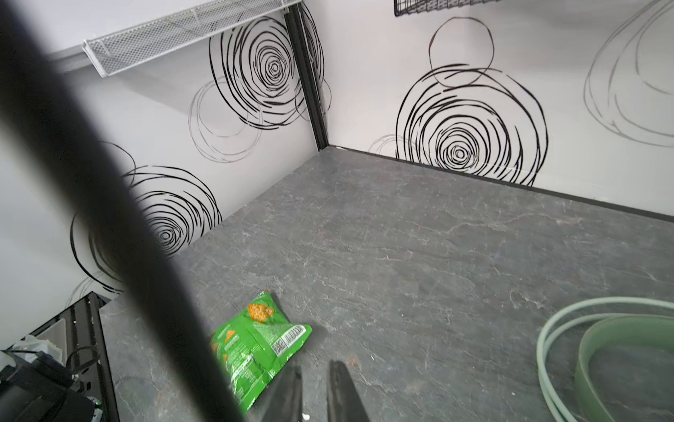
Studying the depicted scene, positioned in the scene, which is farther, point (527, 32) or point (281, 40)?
point (281, 40)

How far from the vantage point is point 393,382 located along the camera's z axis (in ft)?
1.063

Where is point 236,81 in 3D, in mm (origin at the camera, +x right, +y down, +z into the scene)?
(-259, -306, 674)

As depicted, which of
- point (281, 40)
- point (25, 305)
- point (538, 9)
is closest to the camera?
point (538, 9)

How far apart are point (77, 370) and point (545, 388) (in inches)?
25.77

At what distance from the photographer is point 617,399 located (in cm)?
28.4

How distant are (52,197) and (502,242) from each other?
2.667 feet

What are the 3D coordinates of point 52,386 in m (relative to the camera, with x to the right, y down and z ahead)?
(-0.335, 0.193, 0.280)

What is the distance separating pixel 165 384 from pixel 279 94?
2.259 ft

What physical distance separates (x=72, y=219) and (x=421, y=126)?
78.5 centimetres

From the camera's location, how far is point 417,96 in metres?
0.646

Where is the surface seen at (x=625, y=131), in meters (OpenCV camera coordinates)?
(0.427, -0.110, 0.448)

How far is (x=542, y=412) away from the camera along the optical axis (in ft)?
0.930

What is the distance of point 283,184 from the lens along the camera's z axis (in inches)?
29.20

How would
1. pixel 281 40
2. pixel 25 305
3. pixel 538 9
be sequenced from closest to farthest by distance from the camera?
pixel 538 9 < pixel 25 305 < pixel 281 40

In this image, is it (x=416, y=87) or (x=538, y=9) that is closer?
(x=538, y=9)

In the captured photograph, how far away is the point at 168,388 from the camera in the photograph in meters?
0.362

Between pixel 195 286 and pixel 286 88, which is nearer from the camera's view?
pixel 195 286

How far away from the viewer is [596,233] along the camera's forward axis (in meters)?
0.431

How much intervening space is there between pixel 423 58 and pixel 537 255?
0.415m

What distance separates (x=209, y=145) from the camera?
665mm

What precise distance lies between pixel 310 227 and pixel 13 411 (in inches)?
18.26

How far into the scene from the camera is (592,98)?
17.91 inches
